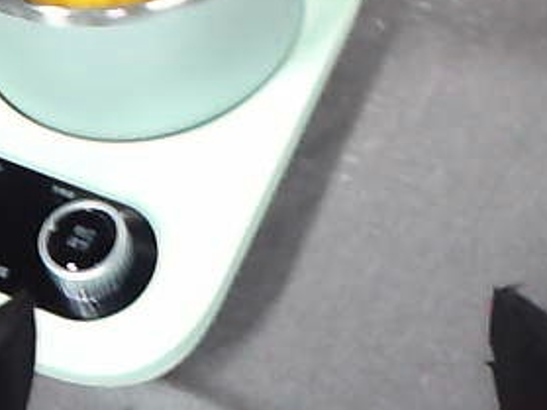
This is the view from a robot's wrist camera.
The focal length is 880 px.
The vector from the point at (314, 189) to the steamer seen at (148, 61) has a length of 127 millimetres.
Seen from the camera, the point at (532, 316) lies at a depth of 114 millimetres.
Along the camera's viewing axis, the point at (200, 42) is 326 millimetres out.
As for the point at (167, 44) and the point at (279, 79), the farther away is the point at (279, 79).
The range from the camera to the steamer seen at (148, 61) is 325 millimetres.
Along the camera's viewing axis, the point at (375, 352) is 387 millimetres out.
